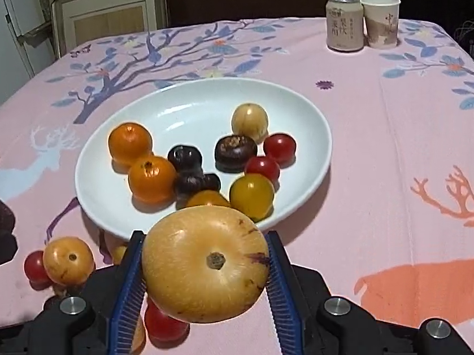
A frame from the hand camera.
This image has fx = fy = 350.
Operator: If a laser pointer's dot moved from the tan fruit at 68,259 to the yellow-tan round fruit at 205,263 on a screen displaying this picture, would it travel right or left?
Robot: Right.
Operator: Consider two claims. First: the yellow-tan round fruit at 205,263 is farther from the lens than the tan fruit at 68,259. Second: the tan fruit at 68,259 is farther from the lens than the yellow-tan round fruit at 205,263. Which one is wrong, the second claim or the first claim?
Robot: The first claim.
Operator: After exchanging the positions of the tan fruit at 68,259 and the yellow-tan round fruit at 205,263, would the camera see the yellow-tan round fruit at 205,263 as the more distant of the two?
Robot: Yes.
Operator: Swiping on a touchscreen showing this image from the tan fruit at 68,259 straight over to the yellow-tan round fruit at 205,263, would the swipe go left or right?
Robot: Right.
